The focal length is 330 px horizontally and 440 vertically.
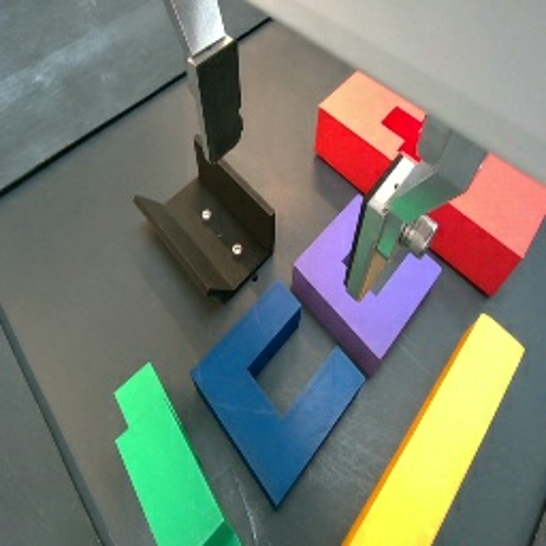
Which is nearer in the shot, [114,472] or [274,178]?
[114,472]

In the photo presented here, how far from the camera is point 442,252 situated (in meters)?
0.343

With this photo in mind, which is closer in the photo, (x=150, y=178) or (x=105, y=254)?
(x=105, y=254)

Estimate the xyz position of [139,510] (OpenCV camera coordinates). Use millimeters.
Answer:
(-97, 136, 250)

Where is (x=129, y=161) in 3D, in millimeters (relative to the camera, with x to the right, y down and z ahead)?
(-172, -105, 414)

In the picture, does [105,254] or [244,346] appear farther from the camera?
[105,254]

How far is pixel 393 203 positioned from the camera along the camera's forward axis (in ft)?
0.351

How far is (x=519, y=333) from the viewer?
1.030ft

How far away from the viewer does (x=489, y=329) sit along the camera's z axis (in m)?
0.274

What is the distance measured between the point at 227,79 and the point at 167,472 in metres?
0.152

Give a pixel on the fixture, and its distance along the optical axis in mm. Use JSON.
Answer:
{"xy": [210, 233], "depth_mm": 357}

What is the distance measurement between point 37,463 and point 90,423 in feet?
0.133

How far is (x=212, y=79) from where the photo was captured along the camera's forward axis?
0.514 ft

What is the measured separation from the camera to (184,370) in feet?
0.979

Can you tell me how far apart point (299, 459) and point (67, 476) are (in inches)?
7.18

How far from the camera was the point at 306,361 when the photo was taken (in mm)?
302

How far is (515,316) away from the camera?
0.322 meters

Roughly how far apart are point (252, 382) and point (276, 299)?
60 mm
